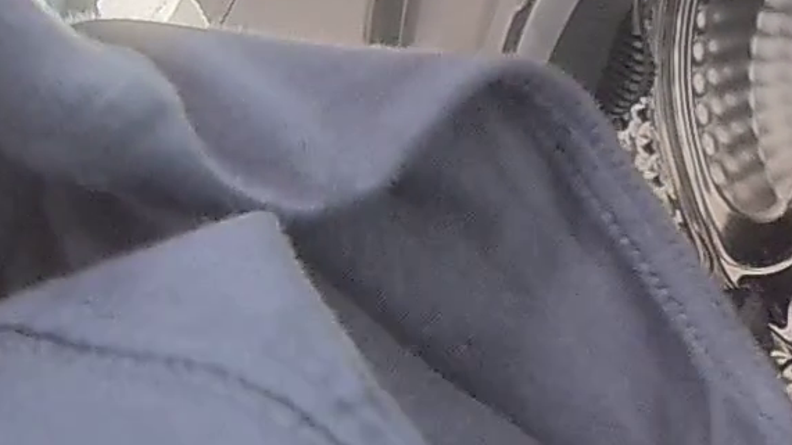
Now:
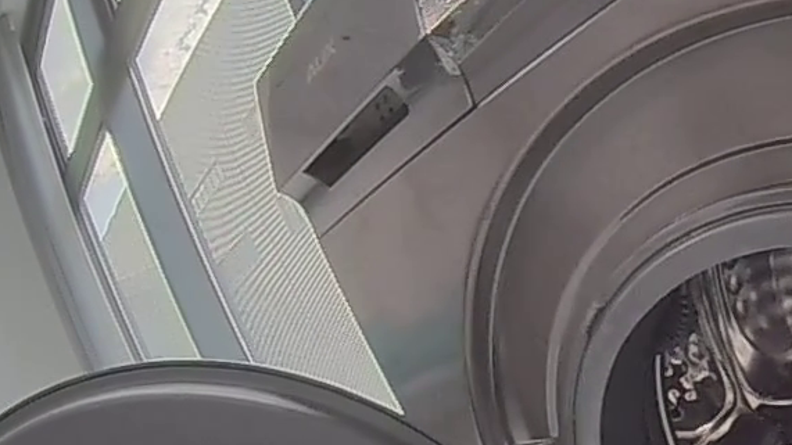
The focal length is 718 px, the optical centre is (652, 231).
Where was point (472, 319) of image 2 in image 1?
hidden
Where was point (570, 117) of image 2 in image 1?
out of view
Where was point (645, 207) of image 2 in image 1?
out of view
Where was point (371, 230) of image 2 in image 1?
out of view
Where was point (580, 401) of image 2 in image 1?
hidden
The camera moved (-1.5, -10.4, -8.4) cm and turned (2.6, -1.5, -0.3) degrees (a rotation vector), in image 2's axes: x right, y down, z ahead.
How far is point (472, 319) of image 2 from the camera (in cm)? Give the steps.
In image 1: hidden, so can't triangulate
Depth by eye ≈ 38.6 cm
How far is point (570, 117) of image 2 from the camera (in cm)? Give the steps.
In image 1: out of view, so can't triangulate
Depth by eye ≈ 30.6 cm
